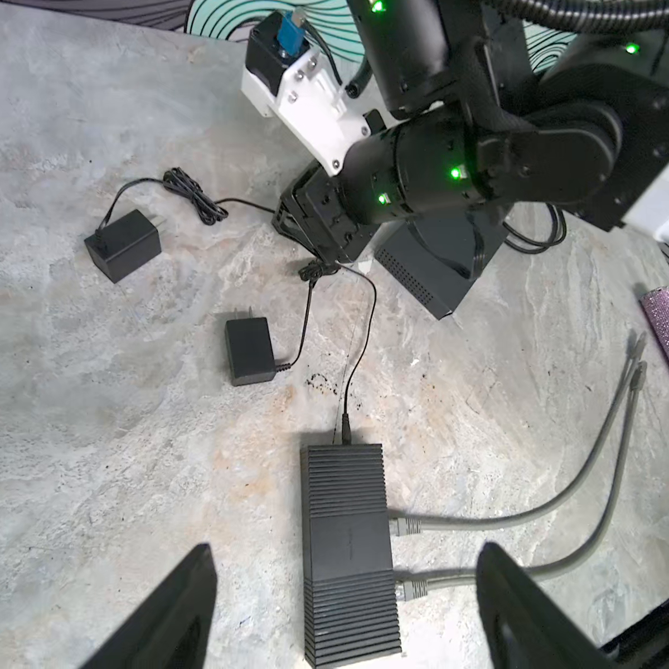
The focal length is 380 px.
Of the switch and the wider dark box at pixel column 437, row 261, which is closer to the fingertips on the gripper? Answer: the switch
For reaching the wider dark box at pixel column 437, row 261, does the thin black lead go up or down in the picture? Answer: up
